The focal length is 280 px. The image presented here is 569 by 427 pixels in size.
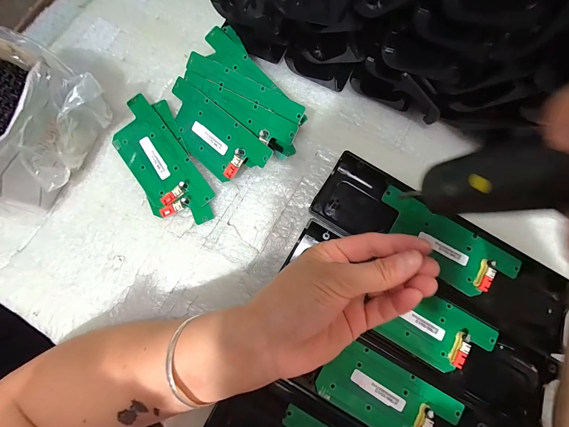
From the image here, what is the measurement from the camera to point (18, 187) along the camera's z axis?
0.241m

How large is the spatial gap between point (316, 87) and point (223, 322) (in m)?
0.254

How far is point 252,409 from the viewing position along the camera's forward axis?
23.9 centimetres

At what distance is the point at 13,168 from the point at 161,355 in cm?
20.0

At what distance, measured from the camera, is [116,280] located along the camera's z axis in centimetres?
26.2

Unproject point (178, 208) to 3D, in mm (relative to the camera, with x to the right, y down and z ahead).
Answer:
(-103, -5, 269)

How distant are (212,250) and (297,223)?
88 millimetres

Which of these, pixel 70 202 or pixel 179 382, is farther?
pixel 70 202

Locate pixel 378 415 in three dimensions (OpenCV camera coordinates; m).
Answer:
(0.079, 0.170, 0.232)

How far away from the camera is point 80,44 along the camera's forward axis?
0.313 metres

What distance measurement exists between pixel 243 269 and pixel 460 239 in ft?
0.678

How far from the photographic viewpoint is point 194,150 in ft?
0.927

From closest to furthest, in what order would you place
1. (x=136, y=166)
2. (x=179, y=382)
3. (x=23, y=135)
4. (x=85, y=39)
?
(x=179, y=382) → (x=23, y=135) → (x=136, y=166) → (x=85, y=39)

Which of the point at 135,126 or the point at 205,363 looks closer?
the point at 205,363

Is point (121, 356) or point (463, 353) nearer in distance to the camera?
point (121, 356)

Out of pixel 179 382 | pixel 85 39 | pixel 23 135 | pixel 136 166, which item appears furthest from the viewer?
pixel 85 39

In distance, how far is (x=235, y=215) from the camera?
10.81 inches

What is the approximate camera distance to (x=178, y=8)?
0.320m

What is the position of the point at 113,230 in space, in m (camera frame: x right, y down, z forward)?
(-0.169, 0.017, 0.273)

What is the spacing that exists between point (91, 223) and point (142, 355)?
15.7cm

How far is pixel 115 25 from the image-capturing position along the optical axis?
0.315 meters

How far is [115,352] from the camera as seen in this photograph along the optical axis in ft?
0.629

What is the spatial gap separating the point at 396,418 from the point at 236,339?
0.169 metres
